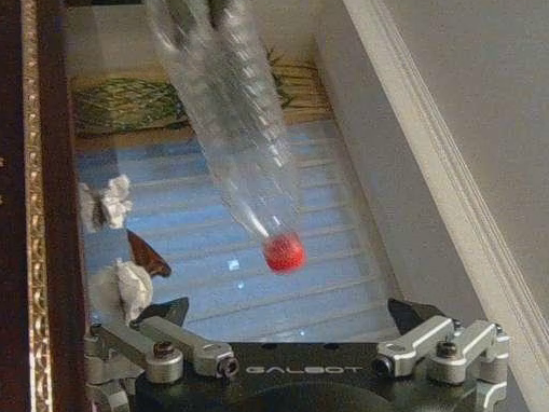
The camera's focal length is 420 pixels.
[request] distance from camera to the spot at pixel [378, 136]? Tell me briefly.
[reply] I'd say 2.70 m.
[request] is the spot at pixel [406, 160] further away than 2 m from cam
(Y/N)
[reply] Y
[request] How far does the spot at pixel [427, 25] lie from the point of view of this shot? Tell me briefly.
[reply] 2.45 m.
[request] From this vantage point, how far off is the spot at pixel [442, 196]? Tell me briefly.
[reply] Its depth is about 2.24 m.
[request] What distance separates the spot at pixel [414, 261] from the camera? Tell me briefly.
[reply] 2.53 m from the camera.
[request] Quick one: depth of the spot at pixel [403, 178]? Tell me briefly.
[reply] 2.49 m or so.
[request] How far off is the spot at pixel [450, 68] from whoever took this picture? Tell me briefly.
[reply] Its depth is about 2.33 m.
